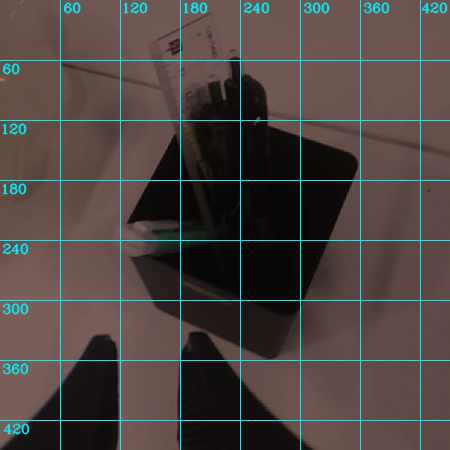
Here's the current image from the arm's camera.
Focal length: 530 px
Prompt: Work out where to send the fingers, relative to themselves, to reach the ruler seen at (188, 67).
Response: The move is 19 millimetres right, 49 millimetres up and 110 millimetres forward.

